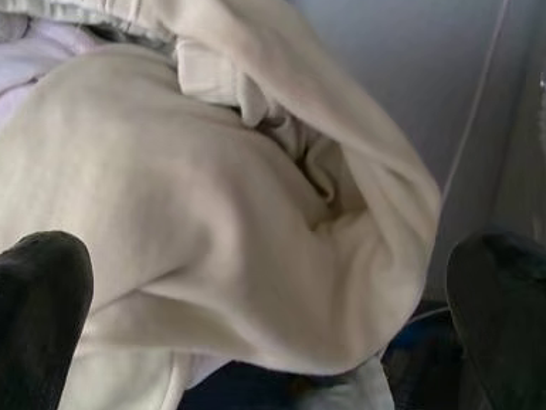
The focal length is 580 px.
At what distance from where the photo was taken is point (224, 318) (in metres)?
0.167

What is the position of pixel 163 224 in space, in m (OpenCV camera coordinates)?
(-0.032, 0.006, 0.168)

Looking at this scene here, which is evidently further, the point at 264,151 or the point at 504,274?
the point at 264,151

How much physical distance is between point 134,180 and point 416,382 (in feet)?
2.665

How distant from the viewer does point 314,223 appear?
206 millimetres

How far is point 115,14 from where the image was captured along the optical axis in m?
0.191

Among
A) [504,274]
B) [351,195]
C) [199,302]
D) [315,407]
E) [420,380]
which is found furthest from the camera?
[420,380]

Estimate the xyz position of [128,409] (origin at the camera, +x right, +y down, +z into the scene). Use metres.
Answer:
(-0.044, 0.062, 0.168)

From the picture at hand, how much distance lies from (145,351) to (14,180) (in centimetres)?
6.5

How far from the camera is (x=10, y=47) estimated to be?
0.621 feet

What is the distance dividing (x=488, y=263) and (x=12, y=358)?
70 mm

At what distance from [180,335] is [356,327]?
0.198 feet

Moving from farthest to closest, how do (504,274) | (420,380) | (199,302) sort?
(420,380) → (199,302) → (504,274)

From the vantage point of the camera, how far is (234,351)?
0.169m

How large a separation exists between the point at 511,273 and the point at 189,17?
0.134 meters

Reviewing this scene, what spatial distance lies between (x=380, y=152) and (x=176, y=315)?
0.278 feet

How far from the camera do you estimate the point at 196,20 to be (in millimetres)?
181

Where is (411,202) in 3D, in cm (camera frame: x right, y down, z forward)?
(4.5, -0.1, 19.1)

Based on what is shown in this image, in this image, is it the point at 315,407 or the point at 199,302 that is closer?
the point at 199,302

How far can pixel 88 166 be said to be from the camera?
169 mm

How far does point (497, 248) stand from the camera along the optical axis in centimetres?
9.2

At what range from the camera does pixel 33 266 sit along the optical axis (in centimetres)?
8.1

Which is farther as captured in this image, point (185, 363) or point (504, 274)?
point (185, 363)
